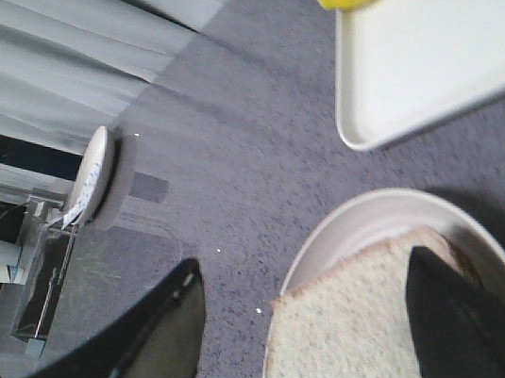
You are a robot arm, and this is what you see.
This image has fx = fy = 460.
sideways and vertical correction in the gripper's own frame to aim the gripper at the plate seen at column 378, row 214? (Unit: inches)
Right: 1.7 in / down: 2.2 in.
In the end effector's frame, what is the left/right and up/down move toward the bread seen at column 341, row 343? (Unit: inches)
Right: 0.7 in / down: 3.6 in.
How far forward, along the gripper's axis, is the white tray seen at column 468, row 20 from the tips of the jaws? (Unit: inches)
7.9 in.
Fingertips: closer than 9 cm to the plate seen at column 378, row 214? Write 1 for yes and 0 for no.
0
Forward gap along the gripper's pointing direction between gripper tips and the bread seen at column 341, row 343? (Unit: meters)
0.084 m.
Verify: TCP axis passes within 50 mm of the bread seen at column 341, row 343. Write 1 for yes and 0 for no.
0
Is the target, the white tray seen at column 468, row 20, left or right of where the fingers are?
Right.
